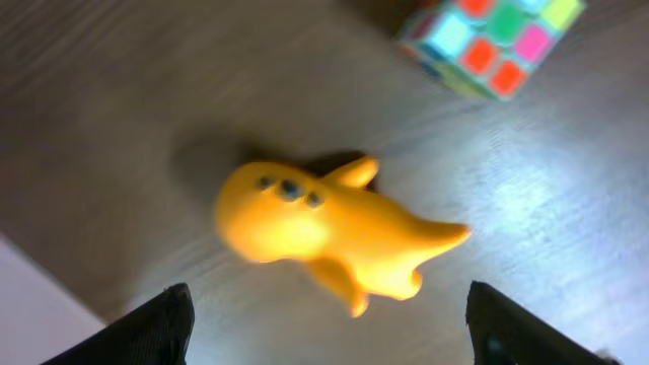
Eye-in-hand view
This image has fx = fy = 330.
**Question:** Shift needed to aim at the multicoloured cube at (479, 42), excluding any forward motion?
A) right by 8cm; up by 7cm
B) left by 8cm; down by 7cm
C) left by 8cm; up by 7cm
D) right by 8cm; down by 7cm
**Answer:** A) right by 8cm; up by 7cm

**Question:** What depth would a depth sensor at the camera report for the orange-and-blue toy at (294, 216)?
A) 18cm
B) 11cm
C) 29cm
D) 7cm
**Answer:** A) 18cm

**Question:** Should you shift left or right to be lined up with the orange-and-blue toy at (294, 216)?
A) left
B) right
**Answer:** A) left

**Question:** how far is the multicoloured cube at (479, 42) in front of gripper along the direction its pointing
A) 11cm
B) 7cm
C) 4cm
D) 5cm
**Answer:** A) 11cm

